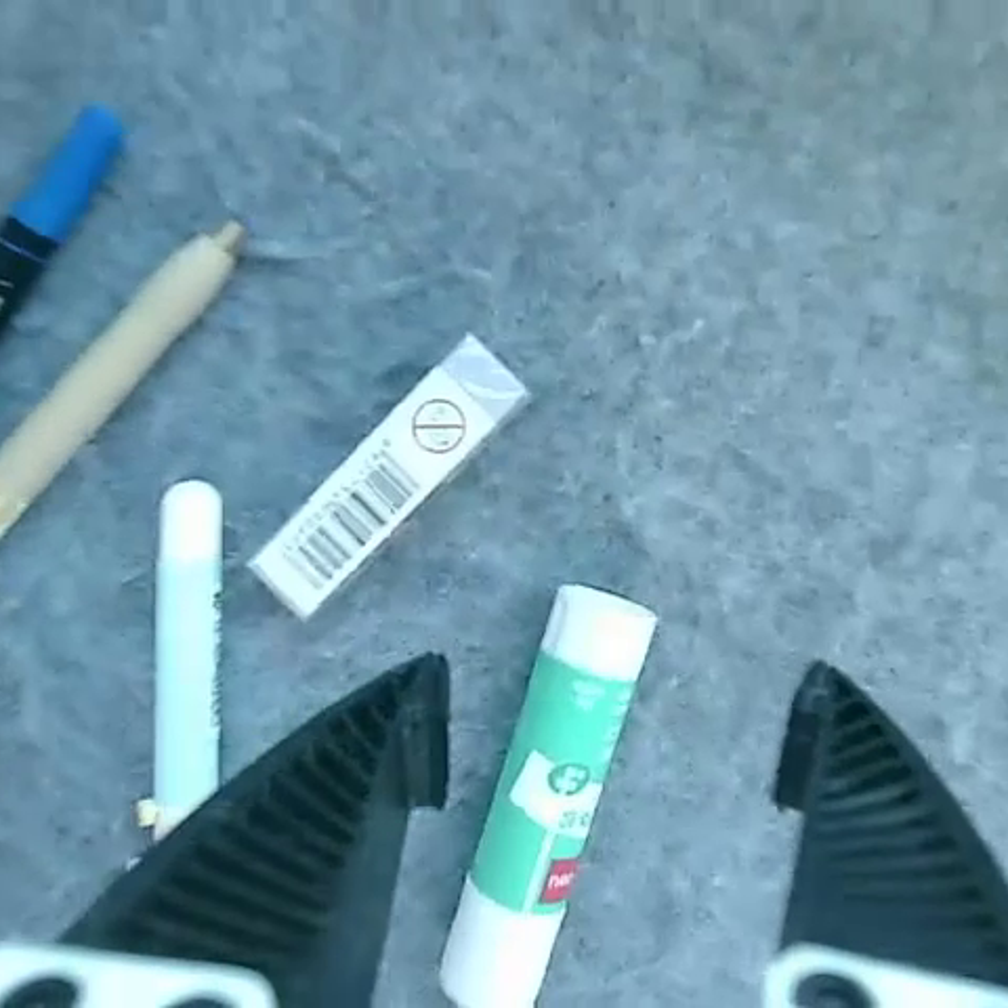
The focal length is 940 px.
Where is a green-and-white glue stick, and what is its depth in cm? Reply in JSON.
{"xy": [547, 811], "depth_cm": 17.5}
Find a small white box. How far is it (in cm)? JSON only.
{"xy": [387, 479], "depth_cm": 17.5}
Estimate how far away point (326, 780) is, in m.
0.102
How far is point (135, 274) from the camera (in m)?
0.190
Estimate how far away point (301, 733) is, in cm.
10.9
